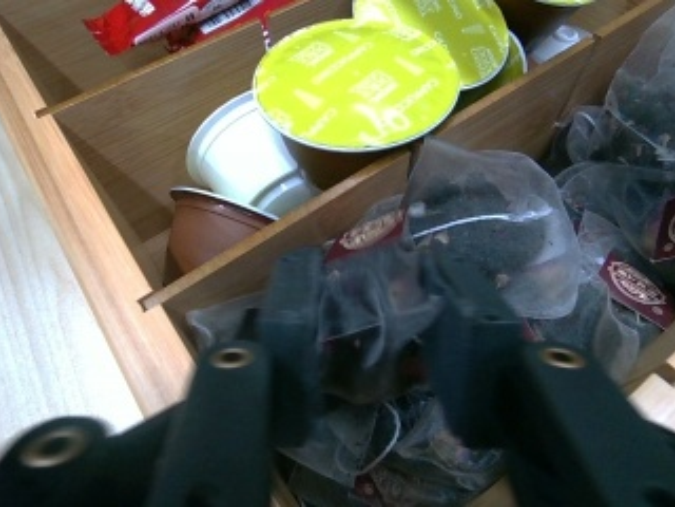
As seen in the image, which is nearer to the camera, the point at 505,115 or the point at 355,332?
the point at 355,332

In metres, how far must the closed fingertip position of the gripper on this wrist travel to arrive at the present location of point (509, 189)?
0.04

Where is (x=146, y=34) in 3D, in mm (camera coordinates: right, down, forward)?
(-60, -68, 142)

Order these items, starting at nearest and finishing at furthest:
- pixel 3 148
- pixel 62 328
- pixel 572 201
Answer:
pixel 572 201 < pixel 62 328 < pixel 3 148

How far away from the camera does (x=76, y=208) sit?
0.10 m

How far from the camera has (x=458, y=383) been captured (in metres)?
0.07

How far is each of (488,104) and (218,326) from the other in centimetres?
8.6

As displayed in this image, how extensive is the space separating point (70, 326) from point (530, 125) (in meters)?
0.18

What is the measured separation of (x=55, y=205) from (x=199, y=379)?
2.79 inches

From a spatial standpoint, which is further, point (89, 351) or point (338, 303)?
point (89, 351)

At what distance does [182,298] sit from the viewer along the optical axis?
0.10 metres

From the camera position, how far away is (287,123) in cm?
10.9

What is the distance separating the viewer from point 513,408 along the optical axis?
6.7cm

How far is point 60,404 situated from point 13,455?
0.12 m

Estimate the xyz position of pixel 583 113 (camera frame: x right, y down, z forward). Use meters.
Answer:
(0.079, -0.045, 0.149)

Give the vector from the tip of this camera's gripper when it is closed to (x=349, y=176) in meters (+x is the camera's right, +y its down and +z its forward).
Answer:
(-0.004, -0.026, 0.003)

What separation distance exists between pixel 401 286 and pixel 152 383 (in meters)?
0.05

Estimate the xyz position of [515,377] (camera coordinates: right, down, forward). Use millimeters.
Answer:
(25, 18, 66)

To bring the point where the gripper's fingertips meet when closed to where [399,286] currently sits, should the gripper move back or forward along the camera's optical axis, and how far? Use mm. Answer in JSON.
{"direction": "back", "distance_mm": 29}

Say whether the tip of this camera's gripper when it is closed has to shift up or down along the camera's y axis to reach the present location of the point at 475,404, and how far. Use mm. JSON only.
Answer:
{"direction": "down", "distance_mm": 18}

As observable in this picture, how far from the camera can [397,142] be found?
10.5 cm

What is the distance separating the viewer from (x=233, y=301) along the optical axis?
103 mm

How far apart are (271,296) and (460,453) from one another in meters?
0.06

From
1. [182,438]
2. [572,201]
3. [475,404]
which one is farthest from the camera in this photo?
[572,201]

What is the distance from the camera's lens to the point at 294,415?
73 millimetres

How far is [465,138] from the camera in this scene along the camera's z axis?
0.12m

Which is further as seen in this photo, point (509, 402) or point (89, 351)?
point (89, 351)
